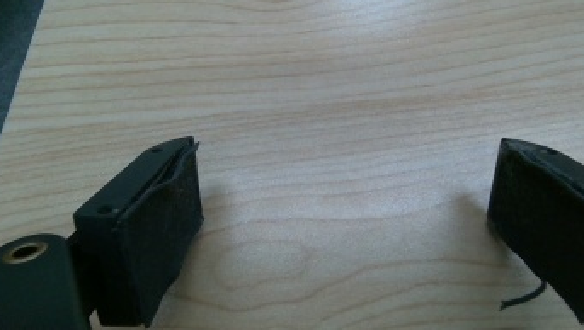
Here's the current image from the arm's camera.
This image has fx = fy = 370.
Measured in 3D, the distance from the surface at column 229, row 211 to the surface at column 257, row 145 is 1.1 inches.
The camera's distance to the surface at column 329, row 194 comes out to 5.2 inches.
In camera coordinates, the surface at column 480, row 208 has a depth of 4.9 inches.
